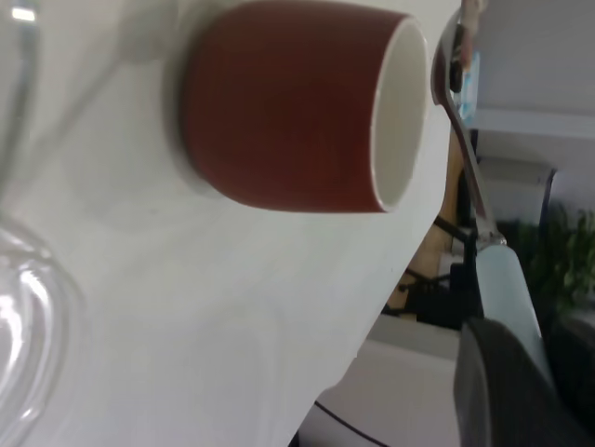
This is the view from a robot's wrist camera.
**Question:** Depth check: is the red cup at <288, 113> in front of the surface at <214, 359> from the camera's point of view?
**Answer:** yes

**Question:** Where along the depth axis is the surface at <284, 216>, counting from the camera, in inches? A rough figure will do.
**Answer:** approximately 14 inches

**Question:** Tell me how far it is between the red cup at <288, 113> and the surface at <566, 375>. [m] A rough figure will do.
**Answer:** approximately 0.15 meters

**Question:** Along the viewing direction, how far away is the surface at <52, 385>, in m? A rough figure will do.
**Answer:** approximately 0.21 meters

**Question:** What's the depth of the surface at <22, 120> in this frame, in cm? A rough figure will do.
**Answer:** approximately 18 centimeters

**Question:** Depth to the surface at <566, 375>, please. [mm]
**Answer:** approximately 98 millimeters

